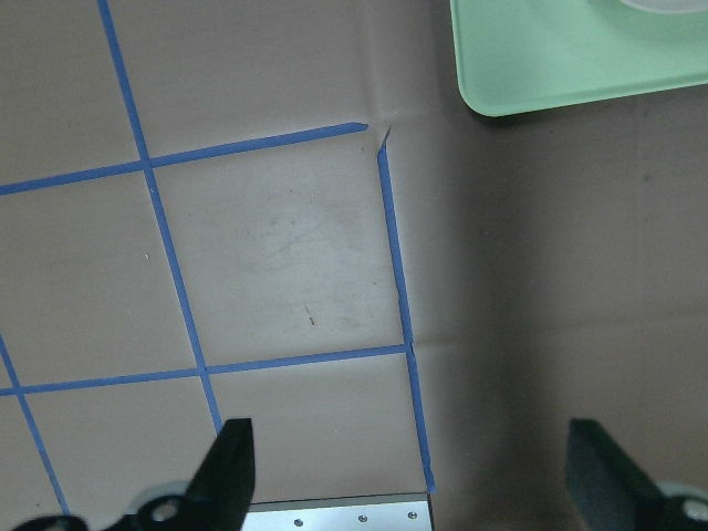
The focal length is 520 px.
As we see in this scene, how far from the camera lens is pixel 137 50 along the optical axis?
1.602ft

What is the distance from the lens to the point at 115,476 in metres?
0.656

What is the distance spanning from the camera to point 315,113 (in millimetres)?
495

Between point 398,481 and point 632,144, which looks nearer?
point 632,144

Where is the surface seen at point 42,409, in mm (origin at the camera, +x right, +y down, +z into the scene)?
(-393, 179, 633)

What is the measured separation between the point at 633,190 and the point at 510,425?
0.282 metres

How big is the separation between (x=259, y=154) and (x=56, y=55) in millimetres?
214

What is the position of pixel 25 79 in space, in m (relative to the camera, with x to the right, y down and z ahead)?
(-0.330, -0.182, 0.505)

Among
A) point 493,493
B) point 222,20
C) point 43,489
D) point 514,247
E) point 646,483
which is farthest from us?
point 43,489

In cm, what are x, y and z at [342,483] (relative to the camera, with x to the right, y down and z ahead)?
(-2.5, 26.6, 62.7)

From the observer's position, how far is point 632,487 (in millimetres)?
106

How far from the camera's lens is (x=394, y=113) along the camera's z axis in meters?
0.489

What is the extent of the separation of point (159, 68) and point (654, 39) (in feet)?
1.478

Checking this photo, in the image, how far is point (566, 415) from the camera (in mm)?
572

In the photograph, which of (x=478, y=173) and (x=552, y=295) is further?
(x=552, y=295)

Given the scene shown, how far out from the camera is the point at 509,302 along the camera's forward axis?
53.9cm

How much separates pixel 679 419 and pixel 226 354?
50.5 cm

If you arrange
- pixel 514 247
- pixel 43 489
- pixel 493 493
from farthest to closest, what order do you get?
pixel 43 489 > pixel 493 493 > pixel 514 247

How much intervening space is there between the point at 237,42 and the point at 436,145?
0.209 metres

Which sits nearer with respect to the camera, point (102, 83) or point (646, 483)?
point (646, 483)

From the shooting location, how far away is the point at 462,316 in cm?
54.8

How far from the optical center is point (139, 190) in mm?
533
